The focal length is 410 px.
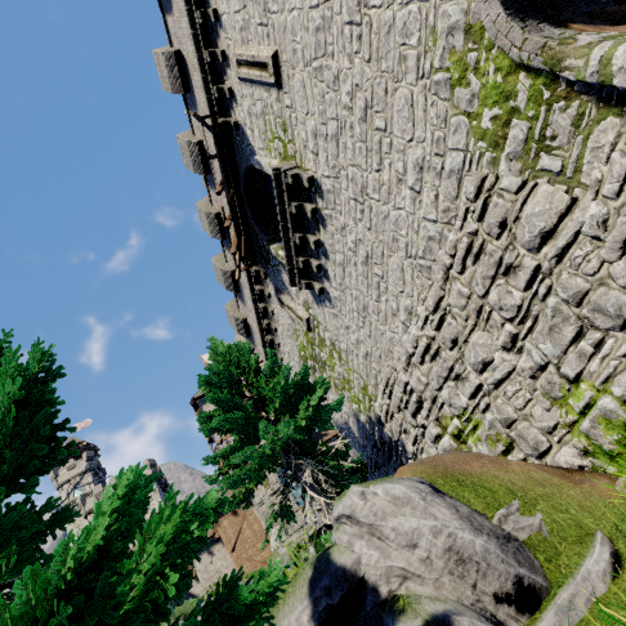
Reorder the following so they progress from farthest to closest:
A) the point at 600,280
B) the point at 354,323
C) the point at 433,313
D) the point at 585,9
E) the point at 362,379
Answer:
the point at 362,379 > the point at 354,323 > the point at 433,313 > the point at 585,9 > the point at 600,280

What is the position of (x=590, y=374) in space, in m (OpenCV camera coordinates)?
(3.86, 0.86, 5.94)

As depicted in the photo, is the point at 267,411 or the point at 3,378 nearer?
the point at 3,378

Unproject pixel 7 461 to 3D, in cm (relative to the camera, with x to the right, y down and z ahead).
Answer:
(-211, 103, 273)

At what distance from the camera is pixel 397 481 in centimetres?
644

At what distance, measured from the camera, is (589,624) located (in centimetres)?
425

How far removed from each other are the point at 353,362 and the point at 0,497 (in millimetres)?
11730

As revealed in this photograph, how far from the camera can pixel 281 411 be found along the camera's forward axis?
13.0 metres

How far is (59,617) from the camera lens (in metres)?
1.72

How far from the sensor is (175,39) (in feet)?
46.2

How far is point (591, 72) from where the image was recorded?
4.88 meters

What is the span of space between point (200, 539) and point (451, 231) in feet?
22.2

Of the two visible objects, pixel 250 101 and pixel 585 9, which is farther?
pixel 250 101

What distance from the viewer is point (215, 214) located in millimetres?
17781

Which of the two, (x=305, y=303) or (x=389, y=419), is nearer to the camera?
(x=389, y=419)

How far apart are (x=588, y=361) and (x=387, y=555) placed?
3.84 meters

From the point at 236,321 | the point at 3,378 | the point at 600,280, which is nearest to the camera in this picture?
the point at 3,378

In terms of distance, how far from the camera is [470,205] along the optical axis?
7.25 metres

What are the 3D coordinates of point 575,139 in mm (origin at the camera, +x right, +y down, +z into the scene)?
(3385, -2240, 5544)

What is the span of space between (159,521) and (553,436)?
655 centimetres

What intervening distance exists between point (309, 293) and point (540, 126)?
947 centimetres

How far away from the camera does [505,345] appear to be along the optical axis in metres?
7.28

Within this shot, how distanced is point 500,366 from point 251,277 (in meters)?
12.7
